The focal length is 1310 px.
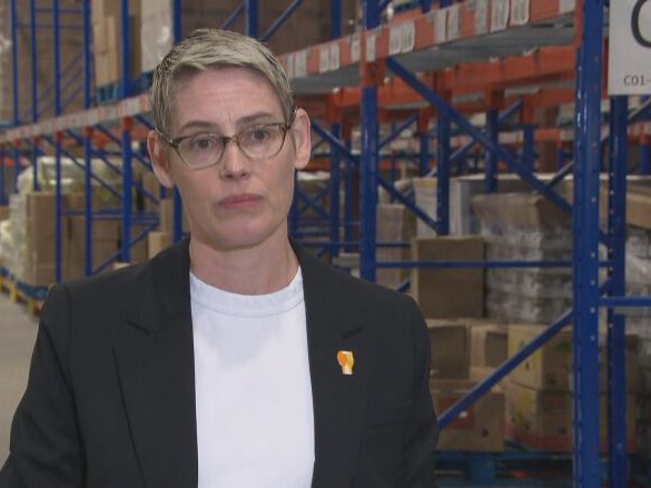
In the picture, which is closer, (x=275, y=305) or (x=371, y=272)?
(x=275, y=305)

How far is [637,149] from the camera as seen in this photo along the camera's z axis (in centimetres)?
1539

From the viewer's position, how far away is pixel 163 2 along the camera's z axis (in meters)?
8.73

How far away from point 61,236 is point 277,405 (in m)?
11.4

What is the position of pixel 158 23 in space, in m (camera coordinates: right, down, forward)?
(-1.14, -1.50, 8.92)

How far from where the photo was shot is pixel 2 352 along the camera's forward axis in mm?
11232

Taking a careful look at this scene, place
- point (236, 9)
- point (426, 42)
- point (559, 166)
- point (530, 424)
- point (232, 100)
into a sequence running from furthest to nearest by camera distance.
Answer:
1. point (559, 166)
2. point (236, 9)
3. point (530, 424)
4. point (426, 42)
5. point (232, 100)

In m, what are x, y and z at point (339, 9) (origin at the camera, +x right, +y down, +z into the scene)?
(0.09, -1.42, 7.95)

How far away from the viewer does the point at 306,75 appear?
21.6ft

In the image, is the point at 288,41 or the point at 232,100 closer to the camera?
the point at 232,100

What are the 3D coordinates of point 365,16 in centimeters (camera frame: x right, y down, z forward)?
(17, -99, 571)

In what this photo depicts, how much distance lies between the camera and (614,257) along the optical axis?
5147mm

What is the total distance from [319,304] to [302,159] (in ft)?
0.76

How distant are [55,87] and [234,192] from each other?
12.2 metres

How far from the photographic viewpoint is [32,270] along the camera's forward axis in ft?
43.9

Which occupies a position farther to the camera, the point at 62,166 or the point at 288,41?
the point at 62,166

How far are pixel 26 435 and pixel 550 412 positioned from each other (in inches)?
172

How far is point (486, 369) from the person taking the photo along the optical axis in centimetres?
634

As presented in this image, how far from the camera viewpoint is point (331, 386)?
189 cm

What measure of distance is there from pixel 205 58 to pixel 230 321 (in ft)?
1.27

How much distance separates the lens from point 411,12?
7.49 m

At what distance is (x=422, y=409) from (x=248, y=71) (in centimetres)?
58

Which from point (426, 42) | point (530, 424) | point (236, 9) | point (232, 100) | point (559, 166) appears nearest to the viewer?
point (232, 100)
